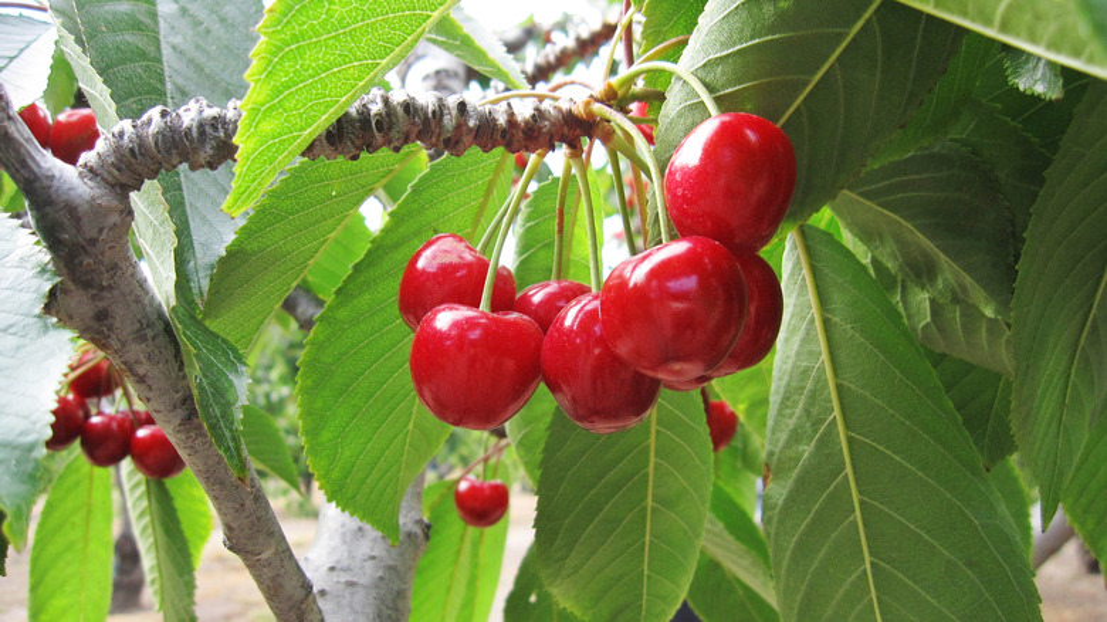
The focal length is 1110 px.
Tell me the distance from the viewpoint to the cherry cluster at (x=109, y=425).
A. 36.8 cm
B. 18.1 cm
A.
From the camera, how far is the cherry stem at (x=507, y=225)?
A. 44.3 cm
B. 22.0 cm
B.
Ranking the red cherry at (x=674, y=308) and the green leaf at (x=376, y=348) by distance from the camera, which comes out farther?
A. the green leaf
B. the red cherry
A.
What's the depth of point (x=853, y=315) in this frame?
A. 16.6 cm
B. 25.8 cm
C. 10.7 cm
B.
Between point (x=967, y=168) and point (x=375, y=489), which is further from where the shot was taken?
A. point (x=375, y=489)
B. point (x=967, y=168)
A.
